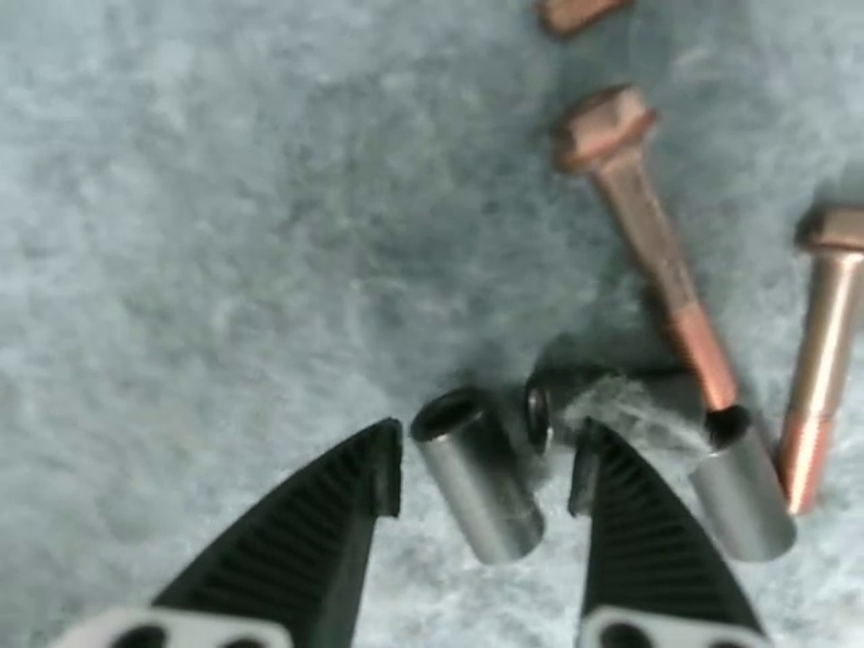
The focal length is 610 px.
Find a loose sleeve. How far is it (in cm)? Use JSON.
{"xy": [475, 475], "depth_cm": 12.2}
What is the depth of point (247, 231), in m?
0.108
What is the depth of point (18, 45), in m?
0.092
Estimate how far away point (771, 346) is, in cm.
13.1
